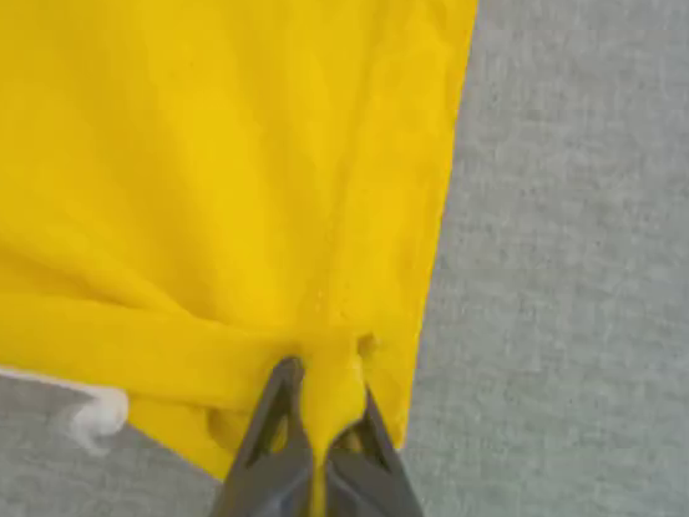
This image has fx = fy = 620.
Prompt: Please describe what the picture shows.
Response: The picture shows a dark gripper pinching a piece of yellow fabric on a grey, textured surface, with a small white item partly visible at the lower left.

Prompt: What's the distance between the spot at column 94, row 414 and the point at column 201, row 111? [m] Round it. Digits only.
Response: 0.06

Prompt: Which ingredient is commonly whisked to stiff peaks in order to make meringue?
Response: Egg whites

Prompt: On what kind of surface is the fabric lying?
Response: On a grey, cloth-like surface

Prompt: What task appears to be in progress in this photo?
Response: A gripper appears to be grasping a piece of cloth near its corner, possibly to fold or move it.

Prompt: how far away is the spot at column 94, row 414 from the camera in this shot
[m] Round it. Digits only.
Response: 0.11

